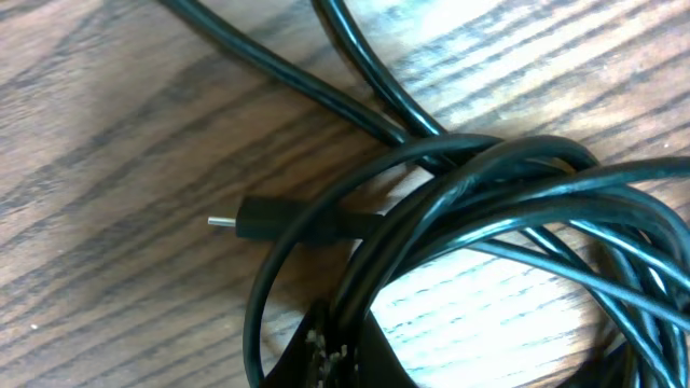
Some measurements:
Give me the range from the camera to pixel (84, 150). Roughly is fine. 8 centimetres.
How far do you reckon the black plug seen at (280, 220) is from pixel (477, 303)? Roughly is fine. ~6 centimetres
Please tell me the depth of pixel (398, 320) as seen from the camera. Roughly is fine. The camera is 10 centimetres from pixel (398, 320).
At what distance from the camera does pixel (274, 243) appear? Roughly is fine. I'd say 9 centimetres.
